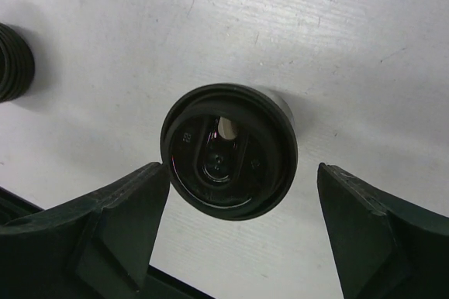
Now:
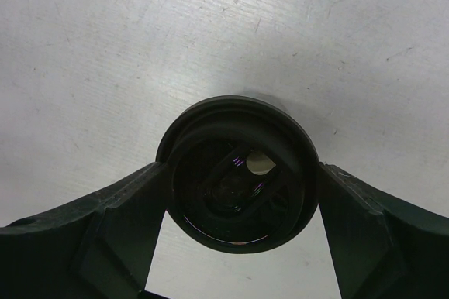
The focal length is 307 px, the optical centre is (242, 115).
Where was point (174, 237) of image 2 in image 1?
[198, 230]
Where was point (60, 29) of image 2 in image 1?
[109, 54]
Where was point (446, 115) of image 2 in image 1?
out of view
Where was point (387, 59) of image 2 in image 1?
[381, 61]
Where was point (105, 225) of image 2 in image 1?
on the gripper
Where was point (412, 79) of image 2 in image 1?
[409, 79]
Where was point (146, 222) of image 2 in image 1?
on the gripper
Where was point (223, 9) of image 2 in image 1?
[227, 28]
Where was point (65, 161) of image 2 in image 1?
[113, 160]
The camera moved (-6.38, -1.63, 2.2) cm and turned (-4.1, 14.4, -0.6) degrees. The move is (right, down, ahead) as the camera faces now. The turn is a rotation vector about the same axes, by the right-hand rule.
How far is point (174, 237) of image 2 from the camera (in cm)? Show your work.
Same point in image 1: (198, 230)
Lens distortion: small
Without the rotation = (198, 230) rotated by (4.1, -14.4, 0.6) degrees = (115, 212)
Parallax in x = 115 − 174 = -59 px
Pixels from centre = 115 − 242 = -127 px
Depth = (focal length × move right − pixels from centre × move ahead) ÷ parallax = (307 × (-6.38) − (-127) × 2.2) ÷ (-59) = (-1958.66 − (-279.4)) ÷ (-59) = -1679.26 ÷ (-59) = 28.5 cm
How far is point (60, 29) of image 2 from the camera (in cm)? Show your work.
Same point in image 1: (109, 54)
Lens distortion: small
Without the rotation = (109, 54) rotated by (4.1, -14.4, 0.6) degrees = (1, 17)
Parallax in x = 1 − 60 = -59 px
Pixels from centre = 1 − 242 = -241 px
Depth = (focal length × move right − pixels from centre × move ahead) ÷ parallax = (307 × (-6.38) − (-241) × 2.2) ÷ (-59) = (-1958.66 − (-530.2)) ÷ (-59) = -1428.46 ÷ (-59) = 24.2 cm
